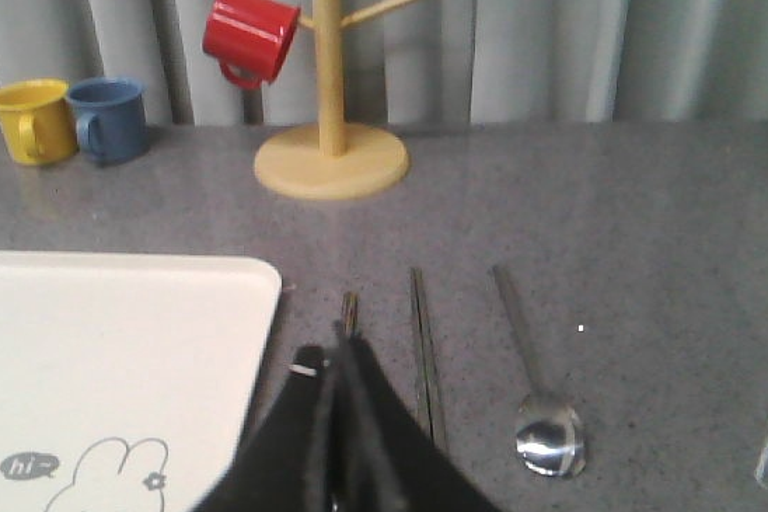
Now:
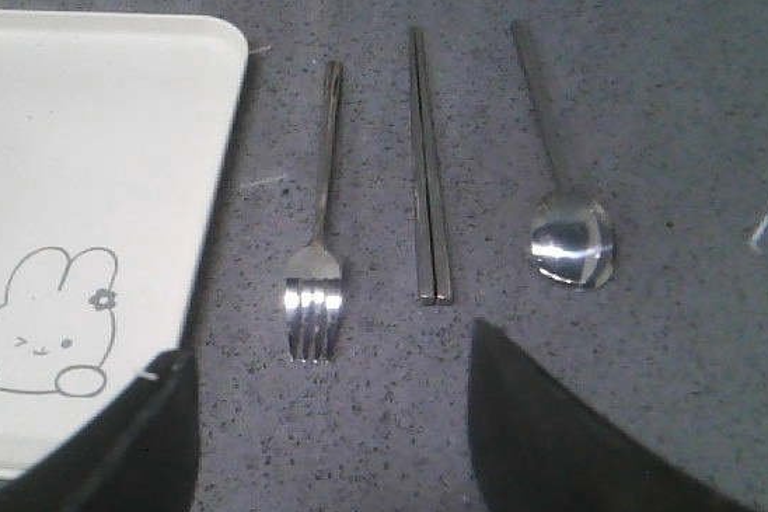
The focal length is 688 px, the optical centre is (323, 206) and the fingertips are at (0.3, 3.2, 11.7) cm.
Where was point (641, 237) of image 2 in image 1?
[608, 435]
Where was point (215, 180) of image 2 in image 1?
[252, 384]
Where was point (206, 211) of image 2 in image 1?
[244, 408]
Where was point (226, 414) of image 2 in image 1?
out of view
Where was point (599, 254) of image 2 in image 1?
[573, 449]
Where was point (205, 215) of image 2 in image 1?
[243, 412]
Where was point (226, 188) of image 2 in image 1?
[260, 391]
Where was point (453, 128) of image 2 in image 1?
[448, 345]
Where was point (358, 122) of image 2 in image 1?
[370, 340]
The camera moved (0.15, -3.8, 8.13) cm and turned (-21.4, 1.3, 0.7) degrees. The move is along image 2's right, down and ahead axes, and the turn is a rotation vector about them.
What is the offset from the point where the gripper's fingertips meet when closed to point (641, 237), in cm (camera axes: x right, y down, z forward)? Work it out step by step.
Match in image 1: (608, 435)
Lens distortion: small
With the camera's turn undone = (608, 435) rotated by (21.4, -1.3, -0.7) degrees = (577, 166)
Disparity in y = 166 - 237 = -71 px
Pixels from centre = 166 - 206 = -40 px
Depth = (focal length * move down - pixels from centre * move ahead) / disparity = (688 * (-3.8) - (-40) * 8.13) / (-71) = (-2614.4 - (-325.2)) / (-71) = -2289.2 / (-71) = 32.2 cm
Right of the camera = (x - centre x) * depth / focal length = (641 - 323) * 32.2 / 688 = 14.9 cm
Down from the camera = (y - centre y) * depth / focal length = (237 - 206) * 32.2 / 688 = 1.5 cm
Offset = (right, down, depth) - fingertips = (14.9, 1.5, 32.2) - (0.3, 3.2, 11.7) = (14.6, -1.7, 20.5) cm
Between the fingers? no
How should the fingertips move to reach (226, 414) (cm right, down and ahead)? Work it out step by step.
Match in image 1: out of view, so can't triangulate
Depth by eye ≈ 27.0 cm
Right of the camera = (x - centre x) * depth / focal length = (226 - 323) * 27.0 / 688 = -3.8 cm
Down from the camera = (y - centre y) * depth / focal length = (414 - 206) * 27.0 / 688 = 8.2 cm
Offset = (right, down, depth) - fingertips = (-3.8, 8.2, 27.0) - (0.3, 3.2, 11.7) = (-4.1, 5.0, 15.3) cm
Between the fingers? no
